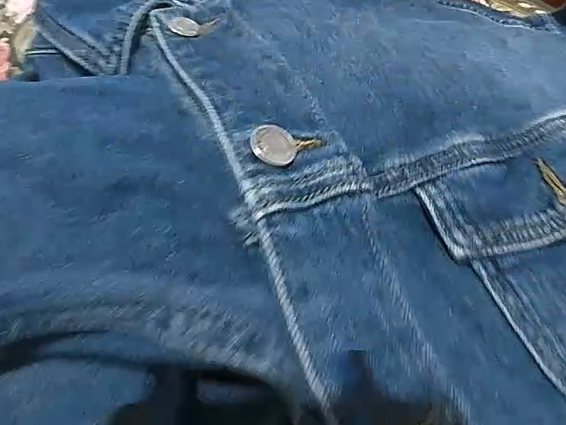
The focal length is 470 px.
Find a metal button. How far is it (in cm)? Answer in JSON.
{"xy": [273, 146], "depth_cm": 15.6}
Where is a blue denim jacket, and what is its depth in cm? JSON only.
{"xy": [506, 212], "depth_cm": 16.9}
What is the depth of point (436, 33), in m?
0.221
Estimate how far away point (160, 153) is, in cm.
14.8
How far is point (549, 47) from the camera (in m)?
0.229
